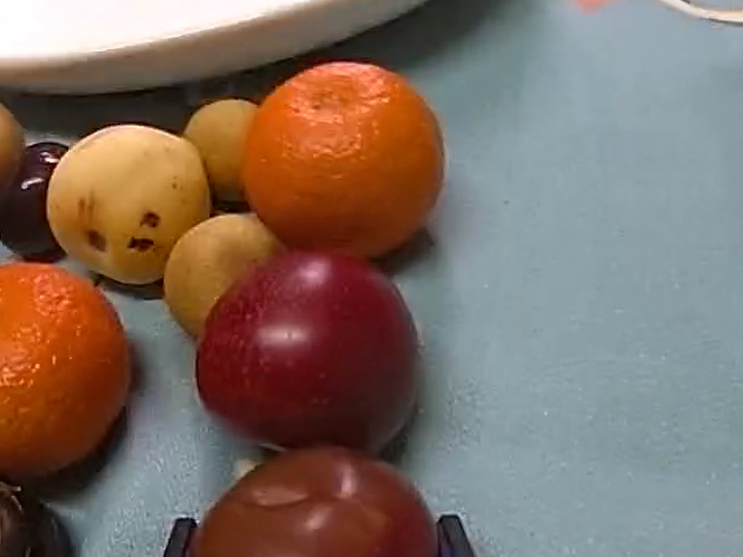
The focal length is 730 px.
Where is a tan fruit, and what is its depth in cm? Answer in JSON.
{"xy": [224, 247], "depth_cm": 14.8}
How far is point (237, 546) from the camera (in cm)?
10.0
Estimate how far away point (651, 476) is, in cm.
12.8
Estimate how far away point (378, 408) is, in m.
0.123
